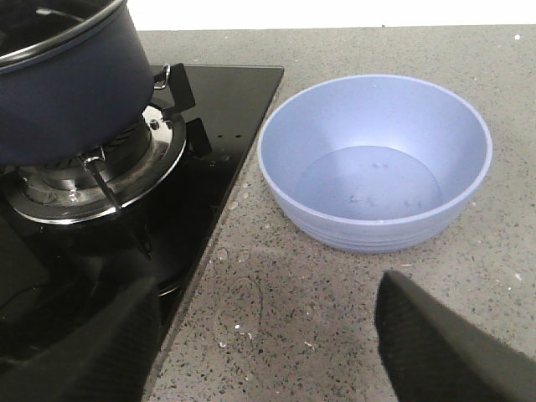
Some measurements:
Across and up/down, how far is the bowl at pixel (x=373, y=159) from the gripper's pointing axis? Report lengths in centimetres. 8.6 to the right and 2.2 down
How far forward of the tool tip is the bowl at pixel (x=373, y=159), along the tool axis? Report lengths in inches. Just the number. 8.8
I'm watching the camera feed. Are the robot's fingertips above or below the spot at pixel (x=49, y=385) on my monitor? above
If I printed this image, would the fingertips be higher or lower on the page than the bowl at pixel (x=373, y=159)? lower
